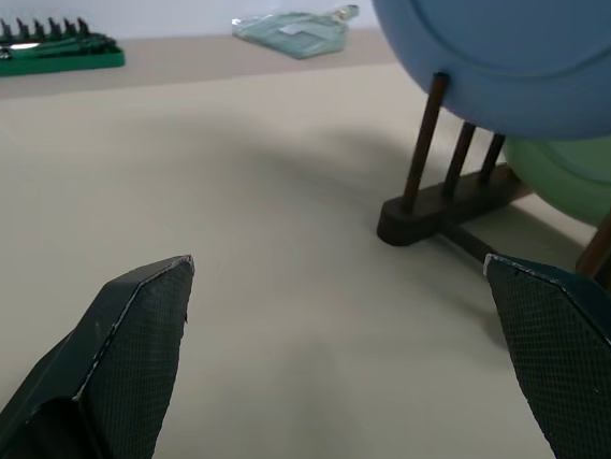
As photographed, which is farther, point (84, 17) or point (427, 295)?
point (84, 17)

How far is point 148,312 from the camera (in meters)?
0.07

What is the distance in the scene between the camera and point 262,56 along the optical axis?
0.59 metres

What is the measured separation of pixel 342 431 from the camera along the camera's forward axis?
147mm

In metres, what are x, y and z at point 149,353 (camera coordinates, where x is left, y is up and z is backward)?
(0.028, -0.022, -0.075)

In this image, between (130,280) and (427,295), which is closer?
(130,280)

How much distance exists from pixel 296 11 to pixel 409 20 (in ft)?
1.96

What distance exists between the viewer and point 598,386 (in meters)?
0.06

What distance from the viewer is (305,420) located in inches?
5.82

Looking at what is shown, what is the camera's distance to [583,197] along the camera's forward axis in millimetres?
237

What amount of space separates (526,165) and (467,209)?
0.145 feet

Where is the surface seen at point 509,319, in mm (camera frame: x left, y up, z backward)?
(-45, -20, -93)

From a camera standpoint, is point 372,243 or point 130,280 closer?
point 130,280

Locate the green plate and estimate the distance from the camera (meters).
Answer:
(580, 178), 0.236 meters

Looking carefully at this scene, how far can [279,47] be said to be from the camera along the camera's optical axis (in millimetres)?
625

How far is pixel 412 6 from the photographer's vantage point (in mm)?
208

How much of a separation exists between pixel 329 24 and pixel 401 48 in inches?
20.17

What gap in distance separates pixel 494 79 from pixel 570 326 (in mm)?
159
